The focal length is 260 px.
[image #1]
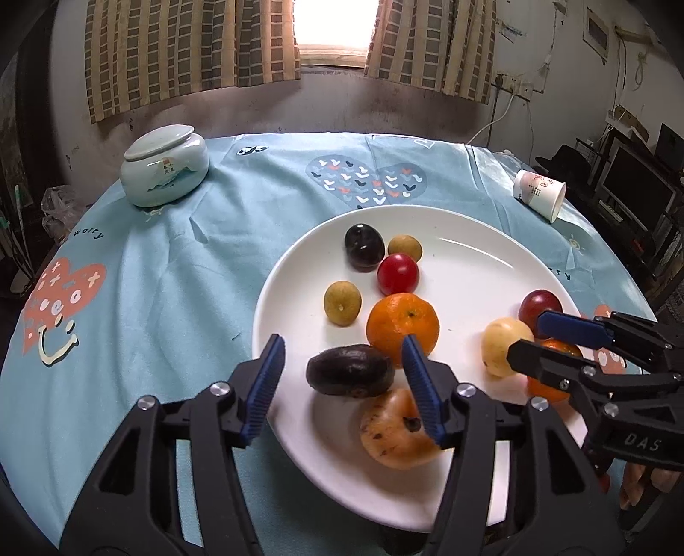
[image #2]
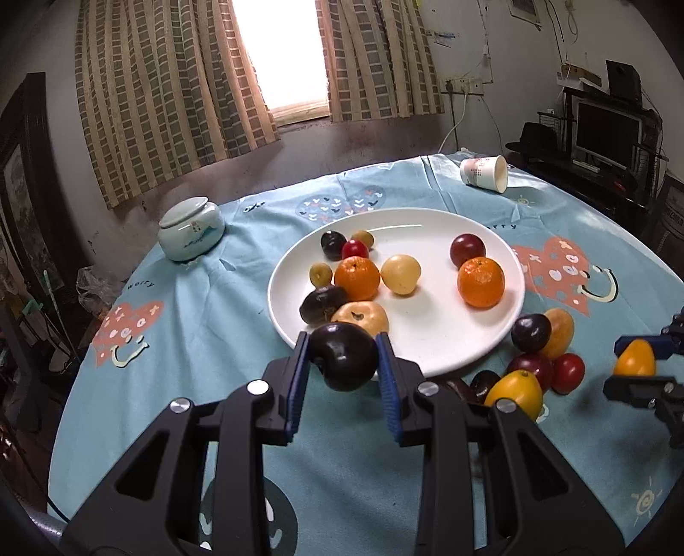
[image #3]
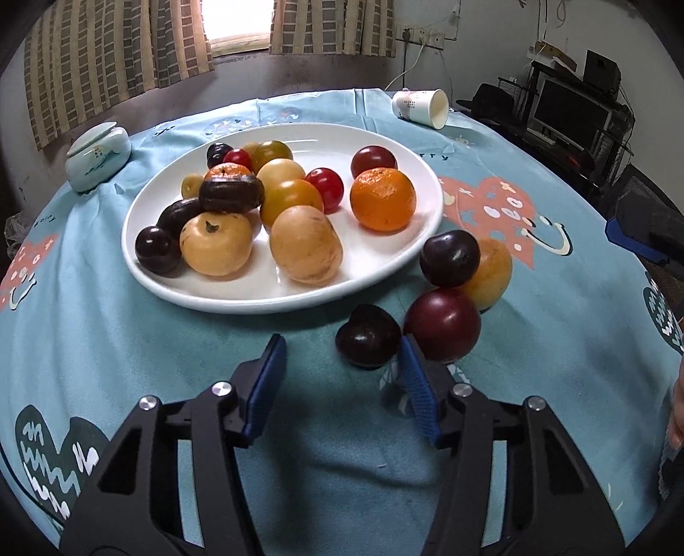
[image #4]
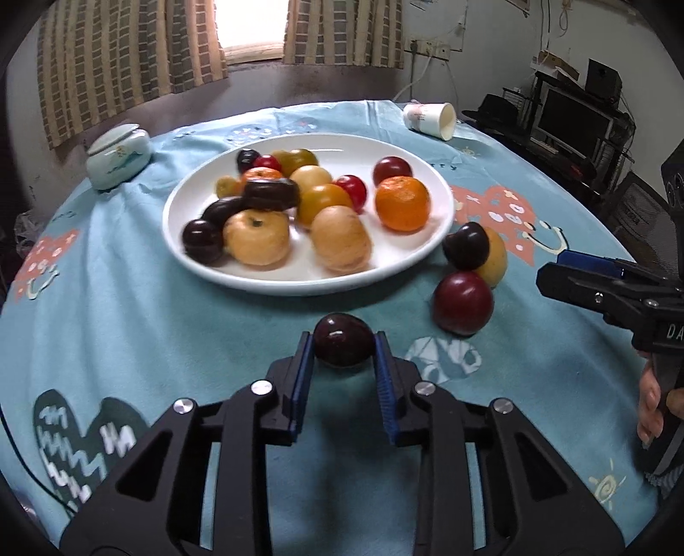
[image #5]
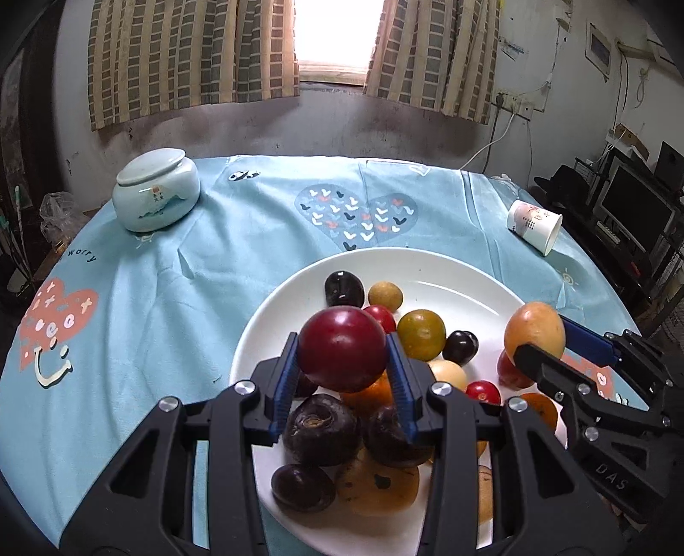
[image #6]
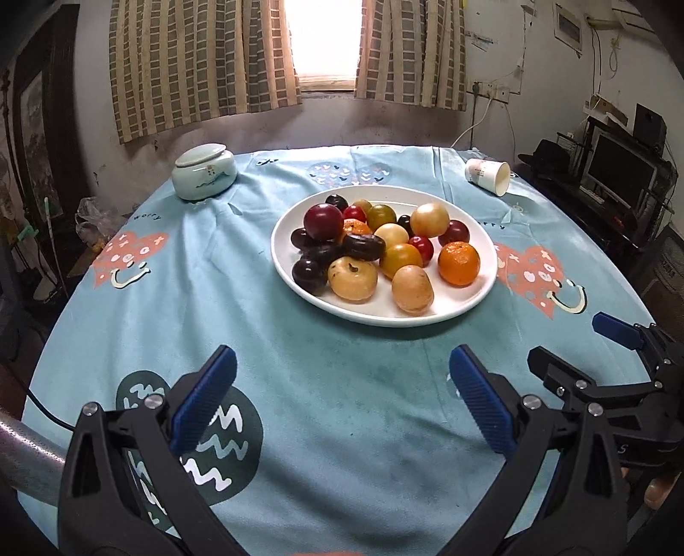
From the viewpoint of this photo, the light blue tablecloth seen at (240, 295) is 10 in away.
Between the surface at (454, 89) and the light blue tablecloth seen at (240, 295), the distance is 41 in.
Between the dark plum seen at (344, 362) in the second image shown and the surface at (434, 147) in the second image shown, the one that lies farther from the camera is the surface at (434, 147) in the second image shown.
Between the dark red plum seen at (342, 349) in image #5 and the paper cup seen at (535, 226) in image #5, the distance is 15 in.
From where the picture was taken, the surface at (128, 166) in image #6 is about 36 in away.
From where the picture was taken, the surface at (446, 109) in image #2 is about 37 in away.
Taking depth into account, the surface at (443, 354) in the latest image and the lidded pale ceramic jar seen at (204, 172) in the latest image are 18 in apart.
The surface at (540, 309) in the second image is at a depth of 8 in.
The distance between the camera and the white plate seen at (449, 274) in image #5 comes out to 9 in.
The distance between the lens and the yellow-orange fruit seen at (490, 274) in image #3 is 5 in.
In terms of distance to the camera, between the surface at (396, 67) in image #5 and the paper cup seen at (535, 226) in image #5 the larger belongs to the surface at (396, 67) in image #5.
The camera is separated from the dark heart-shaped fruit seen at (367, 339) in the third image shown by 4 in.
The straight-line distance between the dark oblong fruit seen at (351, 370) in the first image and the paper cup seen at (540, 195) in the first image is 15 in.
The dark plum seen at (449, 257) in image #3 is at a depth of 4 in.
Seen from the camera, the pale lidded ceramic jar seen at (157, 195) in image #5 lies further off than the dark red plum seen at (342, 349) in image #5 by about 6 in.
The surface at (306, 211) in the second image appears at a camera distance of 18 in.
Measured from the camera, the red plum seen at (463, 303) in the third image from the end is 5 in away.
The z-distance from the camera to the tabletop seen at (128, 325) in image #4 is 6 in.
